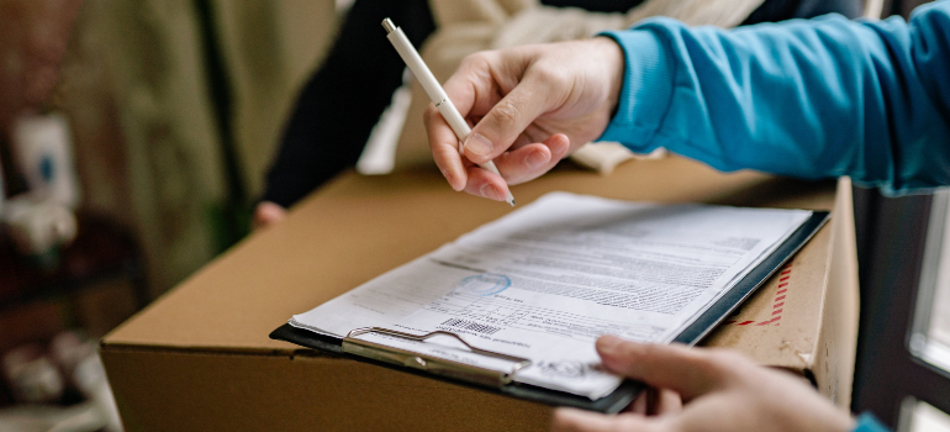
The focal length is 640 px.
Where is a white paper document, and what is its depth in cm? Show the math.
Position in the image: (564, 285)
Endpoints: (290, 322), (808, 215)
Span in pixels = √((808 − 290)² + (322 − 215)²) = 529 px
True span ≈ 33.8 cm
Distance = focal length × true span ÷ span in pixels = 640 × 33.8 ÷ 529 = 40.9 cm
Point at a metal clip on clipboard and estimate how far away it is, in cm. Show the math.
Position in the image: (432, 362)
Endpoints: (343, 340), (526, 367)
Span in pixels = √((526 − 343)² + (367 − 340)²) = 185 px
True span ≈ 9.4 cm
Distance = focal length × true span ÷ span in pixels = 640 × 9.4 ÷ 185 = 32.5 cm
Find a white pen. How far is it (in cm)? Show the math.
Position in the image: (434, 90)
Endpoints: (385, 19), (513, 204)
Span in pixels = √((513 − 385)² + (204 − 19)²) = 225 px
True span ≈ 15.8 cm
Distance = focal length × true span ÷ span in pixels = 640 × 15.8 ÷ 225 = 44.9 cm
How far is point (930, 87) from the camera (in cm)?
50.7
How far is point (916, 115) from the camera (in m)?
0.509
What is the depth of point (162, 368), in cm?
43.2
